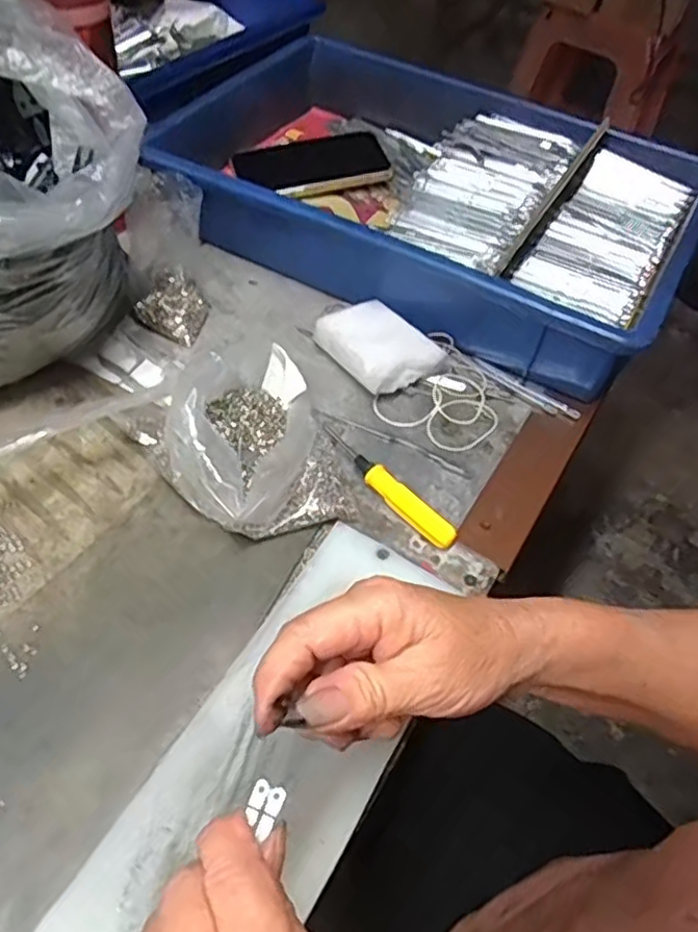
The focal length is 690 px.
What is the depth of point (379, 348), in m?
0.503
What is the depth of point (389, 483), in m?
0.440
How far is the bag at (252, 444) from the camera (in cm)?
44.4
